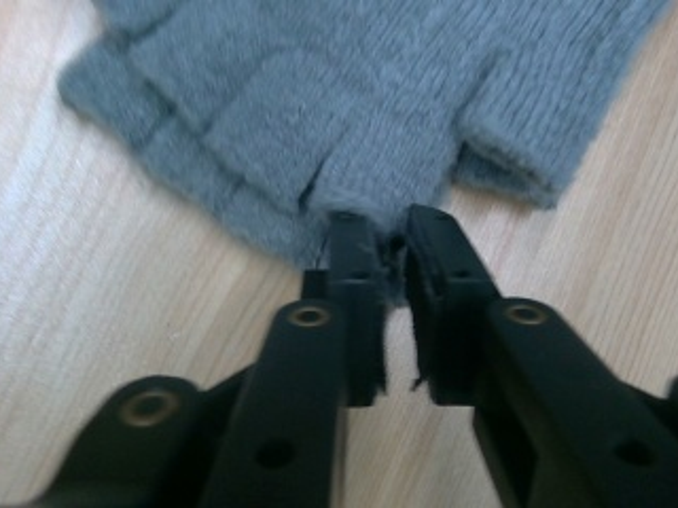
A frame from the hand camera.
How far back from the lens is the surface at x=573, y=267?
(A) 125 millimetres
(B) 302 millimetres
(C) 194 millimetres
(A) 125 millimetres
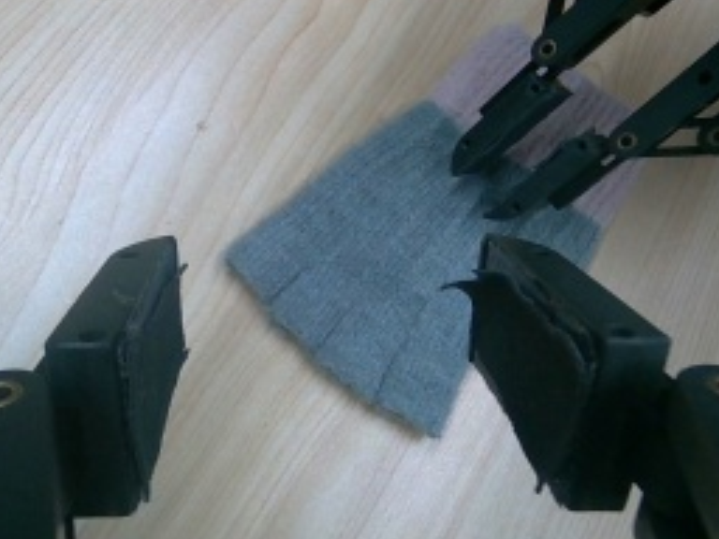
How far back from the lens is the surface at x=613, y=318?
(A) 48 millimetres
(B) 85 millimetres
(B) 85 millimetres
